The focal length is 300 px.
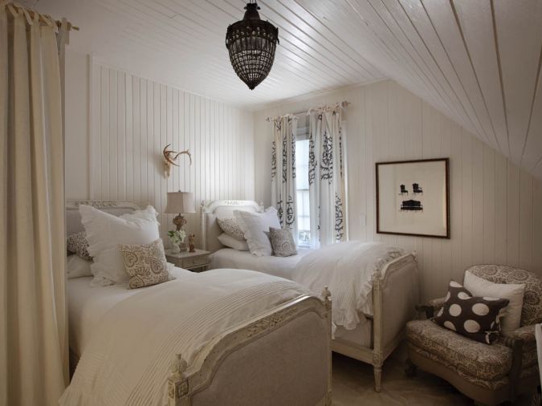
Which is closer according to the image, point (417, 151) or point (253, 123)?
point (417, 151)

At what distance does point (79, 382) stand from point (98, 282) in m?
0.80

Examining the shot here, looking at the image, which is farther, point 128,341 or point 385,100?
point 385,100

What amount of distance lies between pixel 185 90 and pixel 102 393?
329 centimetres

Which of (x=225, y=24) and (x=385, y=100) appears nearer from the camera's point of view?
(x=225, y=24)

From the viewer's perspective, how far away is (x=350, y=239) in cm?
362

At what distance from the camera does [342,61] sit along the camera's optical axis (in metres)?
2.95

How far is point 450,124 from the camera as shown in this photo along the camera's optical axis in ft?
9.76

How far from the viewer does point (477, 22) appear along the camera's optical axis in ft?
1.37

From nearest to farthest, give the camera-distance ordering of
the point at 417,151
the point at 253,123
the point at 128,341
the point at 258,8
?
the point at 128,341, the point at 258,8, the point at 417,151, the point at 253,123

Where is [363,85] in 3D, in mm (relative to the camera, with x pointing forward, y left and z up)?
(3530, -1068, 1364)

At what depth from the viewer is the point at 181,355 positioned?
3.83 ft

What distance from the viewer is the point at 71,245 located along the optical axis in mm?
2313

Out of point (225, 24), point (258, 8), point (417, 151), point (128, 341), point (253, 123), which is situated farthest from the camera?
point (253, 123)

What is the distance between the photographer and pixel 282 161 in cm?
419

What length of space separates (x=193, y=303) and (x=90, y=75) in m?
2.57

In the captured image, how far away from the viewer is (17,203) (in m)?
1.46

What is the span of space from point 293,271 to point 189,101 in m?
2.45

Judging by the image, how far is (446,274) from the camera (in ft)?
9.89

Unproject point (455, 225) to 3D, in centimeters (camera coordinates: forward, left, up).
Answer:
(297, -179, -22)

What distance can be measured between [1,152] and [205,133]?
2.67m

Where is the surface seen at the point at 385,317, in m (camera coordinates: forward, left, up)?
(2.38, -0.90, -0.89)

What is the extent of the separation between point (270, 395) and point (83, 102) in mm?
2938
